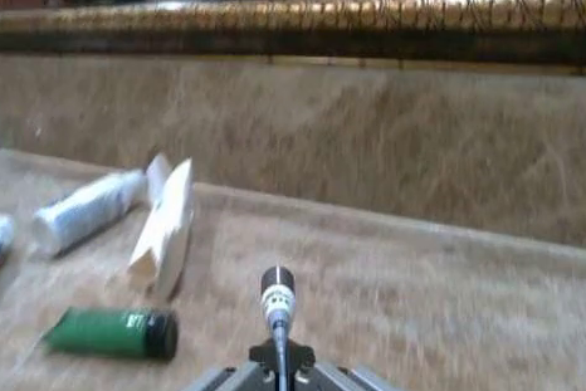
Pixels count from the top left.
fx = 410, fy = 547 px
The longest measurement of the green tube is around 98 mm.
